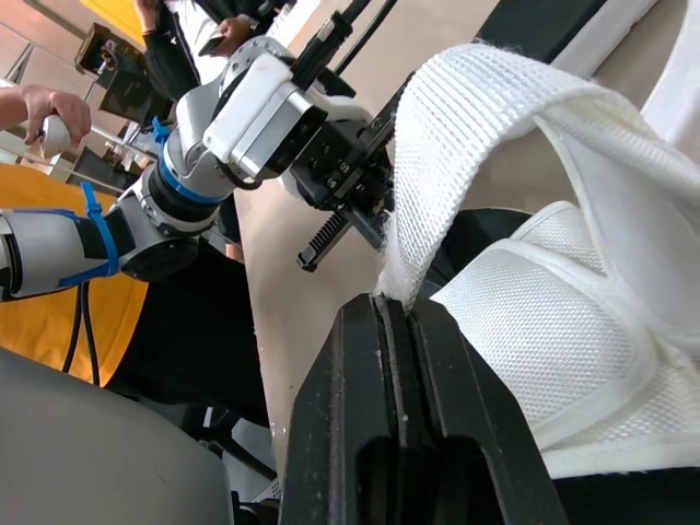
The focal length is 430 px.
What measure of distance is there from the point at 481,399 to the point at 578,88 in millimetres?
47

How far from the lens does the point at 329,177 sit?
219 millimetres

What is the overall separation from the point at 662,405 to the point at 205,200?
302 mm

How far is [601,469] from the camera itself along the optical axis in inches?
4.65

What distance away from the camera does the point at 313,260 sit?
0.254 metres

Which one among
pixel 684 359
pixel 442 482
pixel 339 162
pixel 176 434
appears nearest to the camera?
pixel 442 482

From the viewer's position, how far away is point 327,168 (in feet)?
0.719

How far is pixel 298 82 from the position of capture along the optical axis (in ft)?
0.612

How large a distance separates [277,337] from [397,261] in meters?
0.272

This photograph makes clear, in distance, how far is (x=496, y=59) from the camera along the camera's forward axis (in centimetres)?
6.7

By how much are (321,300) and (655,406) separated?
0.232m

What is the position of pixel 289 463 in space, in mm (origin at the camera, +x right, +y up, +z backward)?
(-8, -26, -57)

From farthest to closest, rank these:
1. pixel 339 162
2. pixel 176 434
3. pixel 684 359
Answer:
1. pixel 176 434
2. pixel 339 162
3. pixel 684 359

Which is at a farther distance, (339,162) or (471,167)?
(339,162)

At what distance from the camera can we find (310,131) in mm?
206

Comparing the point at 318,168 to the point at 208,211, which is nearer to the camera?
the point at 318,168

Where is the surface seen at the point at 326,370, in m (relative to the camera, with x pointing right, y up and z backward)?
(-0.004, -0.016, -0.068)

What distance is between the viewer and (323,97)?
0.710 ft

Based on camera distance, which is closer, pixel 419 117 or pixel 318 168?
pixel 419 117

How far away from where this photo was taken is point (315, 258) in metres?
0.253

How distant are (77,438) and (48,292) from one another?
0.443ft

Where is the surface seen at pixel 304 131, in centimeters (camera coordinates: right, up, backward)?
(-2.2, 6.3, -20.1)

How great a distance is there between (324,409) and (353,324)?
1.6 cm
